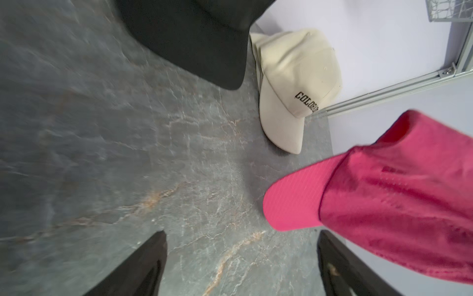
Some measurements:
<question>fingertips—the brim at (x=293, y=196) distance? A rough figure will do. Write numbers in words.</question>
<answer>one hundred twenty-six millimetres</answer>
